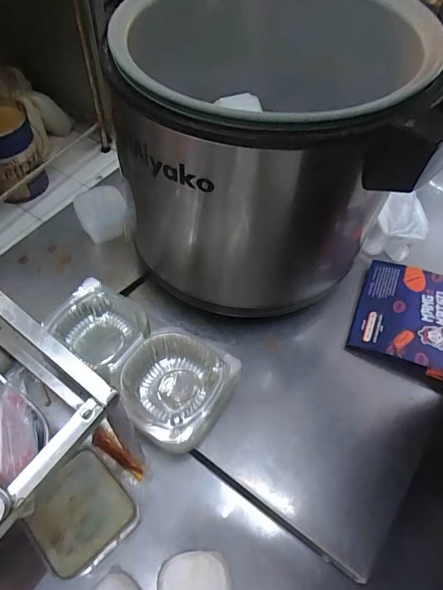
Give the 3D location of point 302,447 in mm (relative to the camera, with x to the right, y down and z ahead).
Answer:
(104, 201, 528)

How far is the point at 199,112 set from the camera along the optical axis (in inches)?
14.45

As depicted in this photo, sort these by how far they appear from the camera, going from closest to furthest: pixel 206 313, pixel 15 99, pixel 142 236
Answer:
pixel 206 313
pixel 142 236
pixel 15 99

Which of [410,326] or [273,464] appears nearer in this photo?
[273,464]

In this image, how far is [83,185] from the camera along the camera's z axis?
1.93m

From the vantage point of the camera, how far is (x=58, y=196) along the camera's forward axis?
182.4cm

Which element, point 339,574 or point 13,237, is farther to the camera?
point 13,237

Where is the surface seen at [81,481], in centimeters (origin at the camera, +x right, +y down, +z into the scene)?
(-15.6, 20.8, 42.8)

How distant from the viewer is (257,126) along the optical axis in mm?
363

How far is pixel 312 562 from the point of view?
1.493ft

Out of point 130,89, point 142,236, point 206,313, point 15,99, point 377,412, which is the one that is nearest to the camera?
point 130,89

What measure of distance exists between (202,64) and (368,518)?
25.74 inches

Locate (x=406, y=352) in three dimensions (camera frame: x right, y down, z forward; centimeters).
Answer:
(25.9, 8.3, 58.7)

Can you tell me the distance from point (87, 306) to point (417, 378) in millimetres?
474

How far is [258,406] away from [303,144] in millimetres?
344

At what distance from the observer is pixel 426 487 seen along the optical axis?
47.0cm

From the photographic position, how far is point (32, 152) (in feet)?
5.57

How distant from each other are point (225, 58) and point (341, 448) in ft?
1.95

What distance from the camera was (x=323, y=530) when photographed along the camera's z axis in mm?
473

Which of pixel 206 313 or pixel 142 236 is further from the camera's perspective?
pixel 142 236

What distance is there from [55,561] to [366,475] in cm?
37.1

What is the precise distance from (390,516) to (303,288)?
0.32 metres

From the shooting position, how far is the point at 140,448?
48.8 centimetres
